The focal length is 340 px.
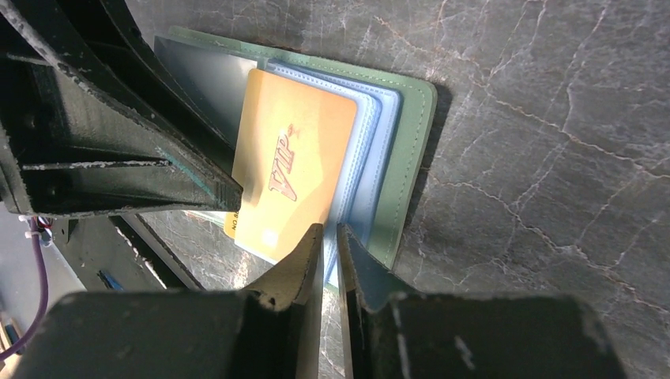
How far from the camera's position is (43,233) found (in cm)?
41.4

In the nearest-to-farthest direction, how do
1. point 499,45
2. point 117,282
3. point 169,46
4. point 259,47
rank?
1. point 499,45
2. point 259,47
3. point 169,46
4. point 117,282

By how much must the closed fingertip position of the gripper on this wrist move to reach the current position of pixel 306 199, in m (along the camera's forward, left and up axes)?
(0.002, 0.011, 0.013)

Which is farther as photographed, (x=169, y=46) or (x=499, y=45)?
(x=169, y=46)

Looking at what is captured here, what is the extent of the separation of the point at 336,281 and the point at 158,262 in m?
0.18

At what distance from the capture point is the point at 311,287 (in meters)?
0.08

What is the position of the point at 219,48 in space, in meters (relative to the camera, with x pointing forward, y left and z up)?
(0.175, 0.059, 0.073)

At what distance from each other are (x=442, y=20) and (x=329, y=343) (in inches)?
6.20

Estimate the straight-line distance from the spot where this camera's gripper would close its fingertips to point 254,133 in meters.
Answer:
0.06

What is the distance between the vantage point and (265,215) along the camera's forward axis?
0.17 m

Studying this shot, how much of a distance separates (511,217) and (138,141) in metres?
0.15

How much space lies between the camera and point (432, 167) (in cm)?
13.0

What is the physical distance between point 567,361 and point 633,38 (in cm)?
10.4

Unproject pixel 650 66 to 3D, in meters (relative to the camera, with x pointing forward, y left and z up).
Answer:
(0.091, -0.086, 0.034)

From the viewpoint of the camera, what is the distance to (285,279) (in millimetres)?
84

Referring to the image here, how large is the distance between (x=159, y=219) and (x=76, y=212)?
0.12 meters

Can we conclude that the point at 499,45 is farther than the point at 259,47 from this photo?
No

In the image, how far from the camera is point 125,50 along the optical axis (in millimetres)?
140

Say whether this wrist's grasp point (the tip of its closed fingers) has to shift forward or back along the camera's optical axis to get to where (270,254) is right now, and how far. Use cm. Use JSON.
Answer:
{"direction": "forward", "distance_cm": 2.0}

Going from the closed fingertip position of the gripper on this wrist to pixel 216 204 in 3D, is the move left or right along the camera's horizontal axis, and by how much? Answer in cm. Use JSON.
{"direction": "left", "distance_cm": 5.3}

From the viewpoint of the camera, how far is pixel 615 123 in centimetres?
9.8

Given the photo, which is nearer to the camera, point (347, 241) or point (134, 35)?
point (347, 241)

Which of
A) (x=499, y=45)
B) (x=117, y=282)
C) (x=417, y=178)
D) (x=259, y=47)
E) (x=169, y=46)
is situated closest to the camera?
(x=499, y=45)

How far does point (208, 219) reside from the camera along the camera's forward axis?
0.22m

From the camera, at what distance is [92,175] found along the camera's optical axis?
0.14 m

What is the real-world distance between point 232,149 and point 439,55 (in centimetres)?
10.4

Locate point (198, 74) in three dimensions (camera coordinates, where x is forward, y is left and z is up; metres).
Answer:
(0.183, 0.073, 0.063)
